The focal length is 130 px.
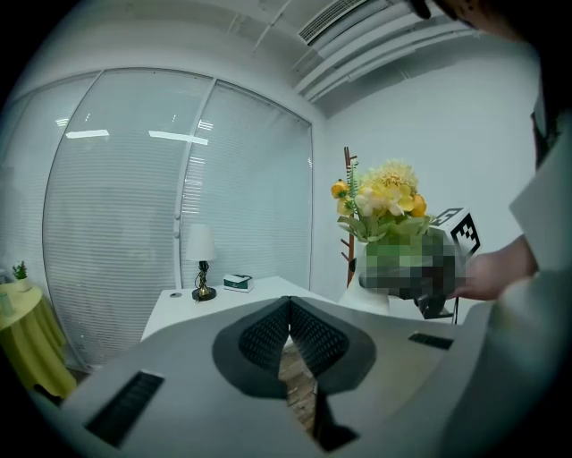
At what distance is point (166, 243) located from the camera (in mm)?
607

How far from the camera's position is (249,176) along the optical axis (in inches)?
35.29

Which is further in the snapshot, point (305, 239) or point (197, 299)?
point (305, 239)

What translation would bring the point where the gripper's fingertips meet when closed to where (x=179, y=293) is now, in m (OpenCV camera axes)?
(-0.573, 0.289, 0.454)

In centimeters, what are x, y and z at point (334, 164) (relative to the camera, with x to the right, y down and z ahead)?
(49.9, -66.9, 126.0)

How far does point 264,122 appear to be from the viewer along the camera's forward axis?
0.958m

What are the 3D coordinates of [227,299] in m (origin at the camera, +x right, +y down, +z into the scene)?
(-0.292, 0.349, 0.599)

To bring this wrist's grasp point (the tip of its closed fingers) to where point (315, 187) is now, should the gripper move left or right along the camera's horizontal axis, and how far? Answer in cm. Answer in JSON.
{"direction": "right", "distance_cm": 26.5}

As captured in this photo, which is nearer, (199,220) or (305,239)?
(199,220)

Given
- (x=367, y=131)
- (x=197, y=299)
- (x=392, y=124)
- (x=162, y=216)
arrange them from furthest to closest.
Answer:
(x=367, y=131), (x=392, y=124), (x=162, y=216), (x=197, y=299)

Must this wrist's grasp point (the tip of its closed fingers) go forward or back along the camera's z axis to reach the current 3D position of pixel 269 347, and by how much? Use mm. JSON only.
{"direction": "back", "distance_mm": 37}

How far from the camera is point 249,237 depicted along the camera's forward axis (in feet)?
2.929

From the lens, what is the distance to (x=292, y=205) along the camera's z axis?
43.30 inches

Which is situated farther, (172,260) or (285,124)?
(285,124)

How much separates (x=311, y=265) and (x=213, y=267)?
2.675 ft

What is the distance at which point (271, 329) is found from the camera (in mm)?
77

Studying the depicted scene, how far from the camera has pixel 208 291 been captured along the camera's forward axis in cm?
58.9

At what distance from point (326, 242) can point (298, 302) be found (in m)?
1.272

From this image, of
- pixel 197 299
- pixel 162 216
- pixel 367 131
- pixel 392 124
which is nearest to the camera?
pixel 197 299

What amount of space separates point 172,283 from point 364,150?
1.754 metres

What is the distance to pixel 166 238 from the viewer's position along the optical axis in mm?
607

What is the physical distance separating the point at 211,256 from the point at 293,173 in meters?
0.907

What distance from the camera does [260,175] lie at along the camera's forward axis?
3.091 ft

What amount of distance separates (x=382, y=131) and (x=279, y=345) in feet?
4.960

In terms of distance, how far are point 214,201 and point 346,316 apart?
872 millimetres

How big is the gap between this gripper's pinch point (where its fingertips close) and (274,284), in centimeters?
80.7

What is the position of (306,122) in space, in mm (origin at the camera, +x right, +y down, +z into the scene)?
(213, -1129, 1206)
